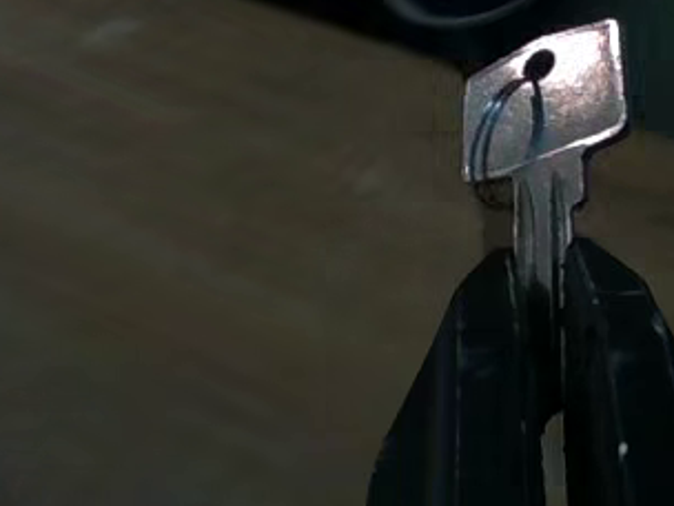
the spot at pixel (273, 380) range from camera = 325 mm.
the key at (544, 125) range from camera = 119 mm.
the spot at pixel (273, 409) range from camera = 315 mm.
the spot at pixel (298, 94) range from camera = 486 mm.
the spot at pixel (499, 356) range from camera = 82 mm.
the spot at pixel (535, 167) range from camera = 114 mm.
